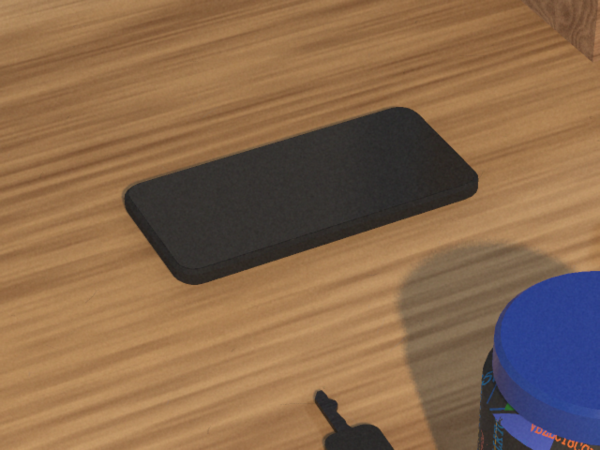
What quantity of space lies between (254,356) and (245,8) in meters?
0.260

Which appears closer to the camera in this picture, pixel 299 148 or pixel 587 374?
pixel 587 374

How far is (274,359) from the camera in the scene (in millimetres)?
762

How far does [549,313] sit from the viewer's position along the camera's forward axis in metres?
0.633

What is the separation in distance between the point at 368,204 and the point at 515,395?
0.226 m

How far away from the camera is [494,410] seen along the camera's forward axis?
2.051ft

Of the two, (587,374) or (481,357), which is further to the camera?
(481,357)

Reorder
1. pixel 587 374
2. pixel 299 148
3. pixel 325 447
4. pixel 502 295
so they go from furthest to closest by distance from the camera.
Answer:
pixel 299 148 > pixel 502 295 > pixel 325 447 > pixel 587 374

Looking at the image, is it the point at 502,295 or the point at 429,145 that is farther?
the point at 429,145

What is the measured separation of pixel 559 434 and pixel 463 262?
0.683 ft

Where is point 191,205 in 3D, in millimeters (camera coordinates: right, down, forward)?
(-46, -8, 828)

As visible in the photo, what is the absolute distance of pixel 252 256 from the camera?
0.802 metres

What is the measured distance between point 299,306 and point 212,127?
133 millimetres

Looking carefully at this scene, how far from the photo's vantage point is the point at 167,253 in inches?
31.62

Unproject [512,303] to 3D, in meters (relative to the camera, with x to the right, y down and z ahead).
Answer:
(0.069, 0.025, 0.637)

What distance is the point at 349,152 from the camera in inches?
33.75

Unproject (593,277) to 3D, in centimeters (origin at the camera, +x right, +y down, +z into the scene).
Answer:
(9.7, 1.7, 64.8)

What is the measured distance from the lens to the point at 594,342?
2.039ft

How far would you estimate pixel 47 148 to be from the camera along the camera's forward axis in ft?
2.876

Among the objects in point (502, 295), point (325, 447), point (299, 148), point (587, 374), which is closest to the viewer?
point (587, 374)

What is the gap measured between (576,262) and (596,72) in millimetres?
145

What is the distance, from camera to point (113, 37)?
950 mm

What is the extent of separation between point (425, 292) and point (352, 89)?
0.152 meters
